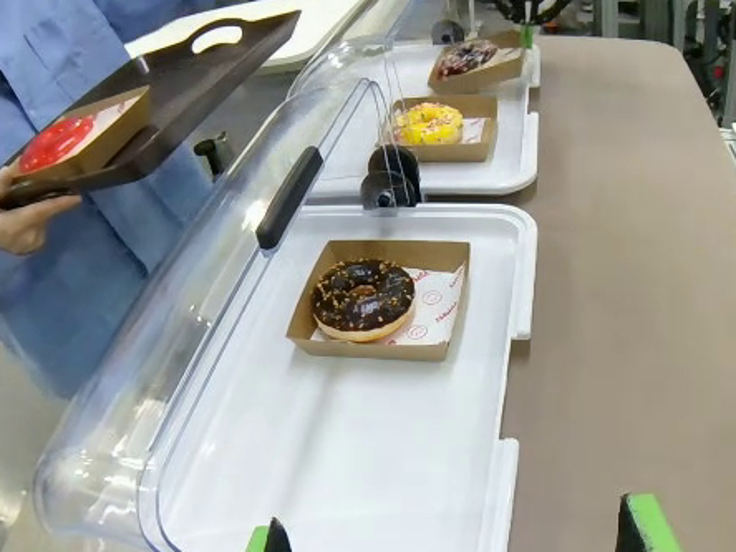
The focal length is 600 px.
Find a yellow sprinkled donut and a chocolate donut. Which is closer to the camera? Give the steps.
Yellow sprinkled donut: pixel (431, 123), depth ≈ 71.8 cm
Chocolate donut: pixel (362, 297), depth ≈ 52.5 cm
Compare the depths: 52.5 < 71.8
Answer: chocolate donut
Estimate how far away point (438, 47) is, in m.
0.927
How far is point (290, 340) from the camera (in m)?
0.501
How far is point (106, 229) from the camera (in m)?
0.642
